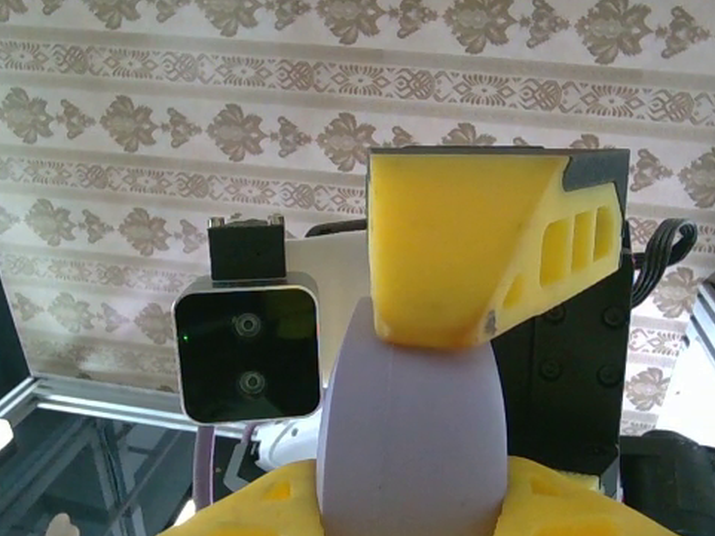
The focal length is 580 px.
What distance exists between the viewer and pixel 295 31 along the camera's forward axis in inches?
25.08

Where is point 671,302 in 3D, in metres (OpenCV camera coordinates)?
(0.373, 0.041, 0.664)

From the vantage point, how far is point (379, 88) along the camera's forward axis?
0.642 meters

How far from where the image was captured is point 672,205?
2.038 feet

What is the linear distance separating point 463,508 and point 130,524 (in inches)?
174.37

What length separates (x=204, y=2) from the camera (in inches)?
25.36

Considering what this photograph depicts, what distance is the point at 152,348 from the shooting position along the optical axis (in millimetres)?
871

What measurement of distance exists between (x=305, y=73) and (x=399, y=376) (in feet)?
2.015

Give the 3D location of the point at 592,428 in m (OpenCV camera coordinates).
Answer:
(0.063, 0.043, 0.151)

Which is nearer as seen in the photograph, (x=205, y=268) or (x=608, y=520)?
(x=608, y=520)

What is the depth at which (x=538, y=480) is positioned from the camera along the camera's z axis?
82mm

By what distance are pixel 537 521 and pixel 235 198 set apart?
0.699 meters

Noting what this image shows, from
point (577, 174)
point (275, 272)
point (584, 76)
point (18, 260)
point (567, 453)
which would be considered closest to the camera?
point (577, 174)

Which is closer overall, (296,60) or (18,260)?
(296,60)

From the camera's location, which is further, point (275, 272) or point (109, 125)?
point (109, 125)

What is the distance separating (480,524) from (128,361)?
89.3 centimetres

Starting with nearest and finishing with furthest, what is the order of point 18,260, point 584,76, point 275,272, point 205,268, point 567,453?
point 567,453
point 275,272
point 584,76
point 205,268
point 18,260

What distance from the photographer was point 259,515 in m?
0.075

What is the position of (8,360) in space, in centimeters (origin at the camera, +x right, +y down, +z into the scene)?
(-191.1, 50.6, 328.9)

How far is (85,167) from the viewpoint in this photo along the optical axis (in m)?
0.762

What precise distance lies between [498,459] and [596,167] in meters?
0.055

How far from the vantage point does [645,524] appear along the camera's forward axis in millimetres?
67

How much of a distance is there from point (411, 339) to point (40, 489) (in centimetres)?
360.1
